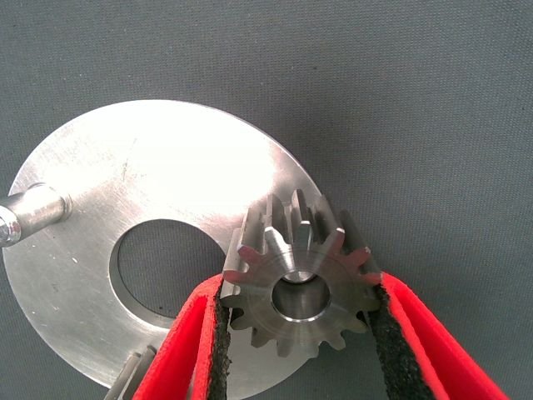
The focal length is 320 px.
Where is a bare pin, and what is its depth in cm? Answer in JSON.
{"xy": [37, 209], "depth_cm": 10.5}
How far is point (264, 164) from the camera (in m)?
0.114
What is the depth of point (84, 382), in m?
0.153
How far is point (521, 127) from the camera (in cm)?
11.7
